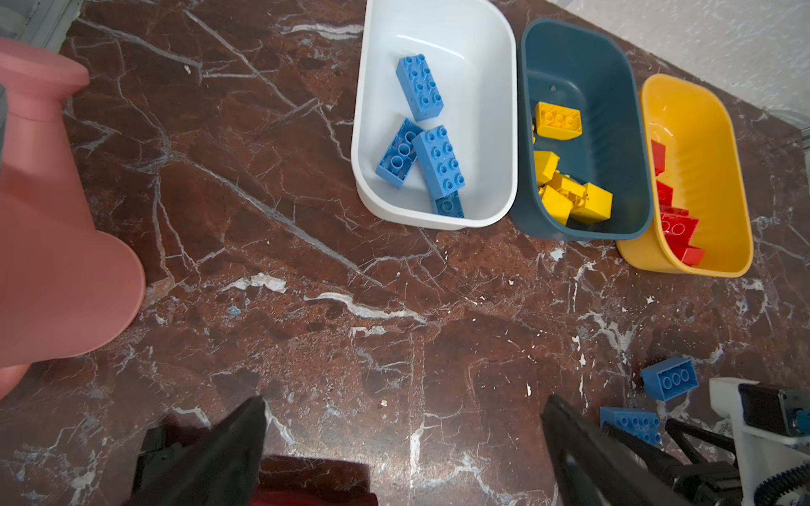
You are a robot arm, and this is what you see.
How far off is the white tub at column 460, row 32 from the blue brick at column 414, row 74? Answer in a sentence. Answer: The white tub at column 460, row 32 lies at a distance from the blue brick at column 414, row 74 of about 8.0 cm.
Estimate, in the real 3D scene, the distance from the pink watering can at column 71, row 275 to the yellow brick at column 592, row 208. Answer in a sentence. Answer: A string stretched from the pink watering can at column 71, row 275 to the yellow brick at column 592, row 208 would measure 48.2 cm.
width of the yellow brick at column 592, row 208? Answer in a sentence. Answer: The yellow brick at column 592, row 208 has a width of 4.5 cm.
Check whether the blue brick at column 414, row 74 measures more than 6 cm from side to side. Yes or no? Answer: no
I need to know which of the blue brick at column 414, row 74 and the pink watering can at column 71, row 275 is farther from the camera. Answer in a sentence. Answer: Comparing the blue brick at column 414, row 74 with the pink watering can at column 71, row 275, the object at greater depth is the blue brick.
